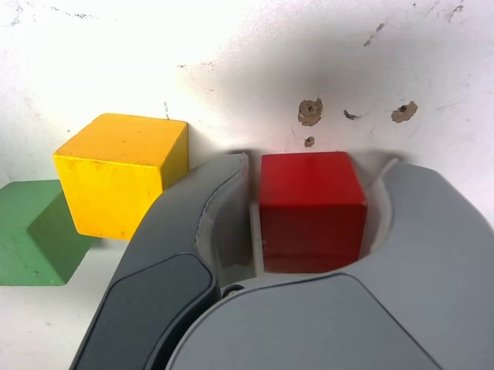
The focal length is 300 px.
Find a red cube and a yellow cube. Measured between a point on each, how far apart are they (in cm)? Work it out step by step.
Red cube: at (310, 212), depth: about 11.0 cm
Yellow cube: at (123, 173), depth: about 11.0 cm
Offset in the image plane: about 7.0 cm
Depth offset = 11.0 - 11.0 = 0.0 cm
Distance = sqrt(offset in the image plane^2 + depth offset^2) = sqrt(7.0^2 + 0.0^2) = 7.0 cm
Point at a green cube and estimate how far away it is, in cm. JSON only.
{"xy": [32, 230], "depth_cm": 13.5}
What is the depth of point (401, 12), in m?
0.107
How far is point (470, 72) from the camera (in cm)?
11.7
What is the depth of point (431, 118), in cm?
12.9
